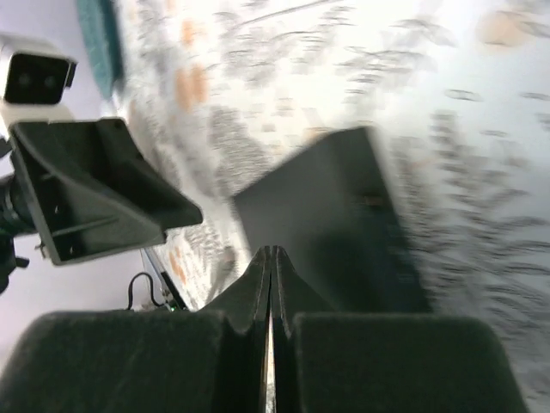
what is distance of the point at (x=124, y=172) to the camera
Report lengths in centimeters. Leave out the unit. -> 26.5
Give me the range from the camera to the point at (x=17, y=107). Report lengths in centimeters. Leave out the unit. -> 24.2
Would you say the point at (x=524, y=242) sits under 20 centimetres away from the camera? -> yep
Seen from the camera, which is farther off, the point at (x=103, y=129) or the point at (x=458, y=310)? -> point at (x=103, y=129)
Which is more close to camera, the point at (x=14, y=157) or the point at (x=24, y=231)? -> point at (x=14, y=157)
Measure how far the point at (x=524, y=242) and the point at (x=24, y=231) are from each other. Report lengths in centimeters. Leave out the unit. -> 33.2
What is the distance between the point at (x=14, y=157) and the point at (x=103, y=129), measured point to point, in centimeters? Leave out the unit. -> 6.5
What's the 3D distance the point at (x=124, y=172) to the point at (x=458, y=310), in centimeters? Leave out the unit. -> 24.4
